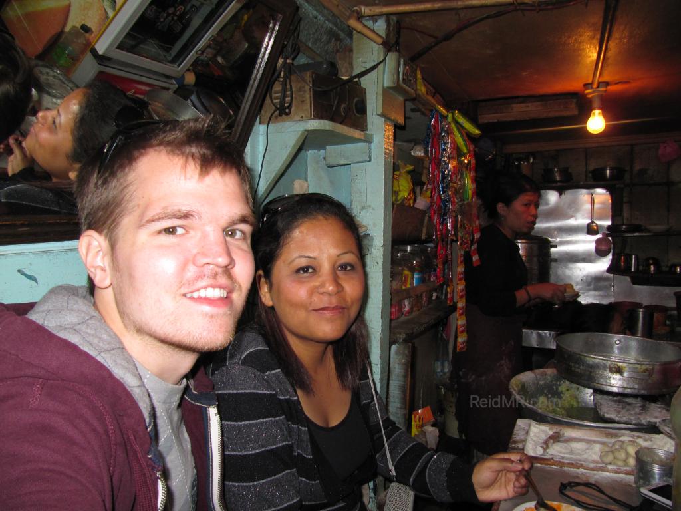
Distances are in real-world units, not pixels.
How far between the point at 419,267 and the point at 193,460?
2.63m

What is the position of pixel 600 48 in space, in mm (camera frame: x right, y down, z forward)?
(1944, -1546, 3174)

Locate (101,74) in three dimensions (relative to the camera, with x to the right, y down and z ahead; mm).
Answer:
(-765, -578, 1357)

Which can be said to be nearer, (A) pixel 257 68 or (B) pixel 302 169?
(A) pixel 257 68

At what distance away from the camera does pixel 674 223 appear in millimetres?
6551

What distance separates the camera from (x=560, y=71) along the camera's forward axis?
3.72m

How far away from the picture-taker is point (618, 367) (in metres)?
1.76

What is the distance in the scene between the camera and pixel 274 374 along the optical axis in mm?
1546

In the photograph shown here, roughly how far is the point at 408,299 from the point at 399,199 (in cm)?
80

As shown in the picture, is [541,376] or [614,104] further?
[614,104]

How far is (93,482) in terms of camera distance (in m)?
0.72

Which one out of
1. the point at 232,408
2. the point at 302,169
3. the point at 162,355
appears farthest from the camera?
the point at 302,169

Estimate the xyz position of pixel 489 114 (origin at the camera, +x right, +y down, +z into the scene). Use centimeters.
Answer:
(161, -153, 460)

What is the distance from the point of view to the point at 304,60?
2666 millimetres

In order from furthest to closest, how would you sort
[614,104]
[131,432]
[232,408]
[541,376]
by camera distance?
[614,104] → [541,376] → [232,408] → [131,432]

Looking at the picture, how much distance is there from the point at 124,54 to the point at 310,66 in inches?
44.5

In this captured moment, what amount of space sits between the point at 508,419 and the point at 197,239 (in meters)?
3.72

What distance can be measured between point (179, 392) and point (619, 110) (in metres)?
5.95

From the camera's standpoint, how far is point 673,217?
21.6 feet

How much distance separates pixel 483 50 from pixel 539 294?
2140 mm

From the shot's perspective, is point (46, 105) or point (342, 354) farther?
point (342, 354)

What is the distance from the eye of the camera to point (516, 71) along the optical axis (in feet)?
12.1

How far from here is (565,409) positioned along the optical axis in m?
2.19
